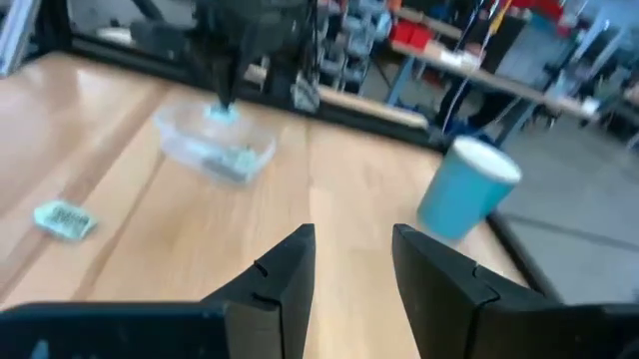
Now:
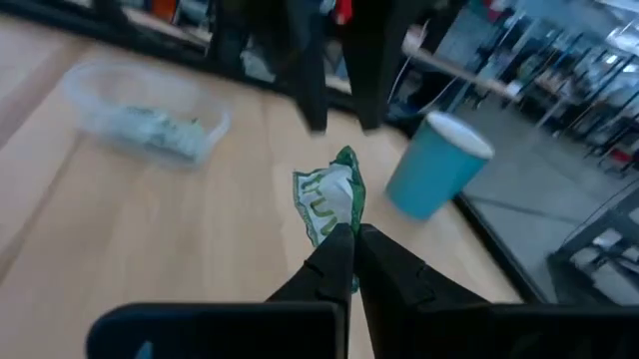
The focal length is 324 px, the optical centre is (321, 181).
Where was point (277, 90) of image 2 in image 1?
[320, 118]
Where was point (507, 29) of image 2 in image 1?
[580, 44]
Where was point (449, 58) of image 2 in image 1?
[512, 77]
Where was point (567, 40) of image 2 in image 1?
out of view
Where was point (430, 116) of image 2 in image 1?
[456, 142]
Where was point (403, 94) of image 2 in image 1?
[463, 114]
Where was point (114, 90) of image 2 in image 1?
[188, 122]
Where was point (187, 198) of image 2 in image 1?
[237, 210]
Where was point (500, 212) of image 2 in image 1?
[576, 242]
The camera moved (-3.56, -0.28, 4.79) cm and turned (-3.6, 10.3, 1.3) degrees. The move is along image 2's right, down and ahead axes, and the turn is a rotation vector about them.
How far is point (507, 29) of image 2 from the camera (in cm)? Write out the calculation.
Same point in image 1: (580, 44)
Lens distortion: small
With the camera's turn undone = (580, 44) rotated by (3.6, -10.3, -1.3) degrees = (498, 32)
Parallax in x = 498 - 507 = -9 px, too small to triangulate
Depth ≈ 223.4 cm
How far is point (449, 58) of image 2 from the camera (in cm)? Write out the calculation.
Same point in image 1: (512, 77)
Lens distortion: small
With the camera's turn undone = (512, 77) rotated by (3.6, -10.3, -1.3) degrees = (441, 60)
Parallax in x = 441 - 449 = -8 px, too small to triangulate
Depth ≈ 229.4 cm
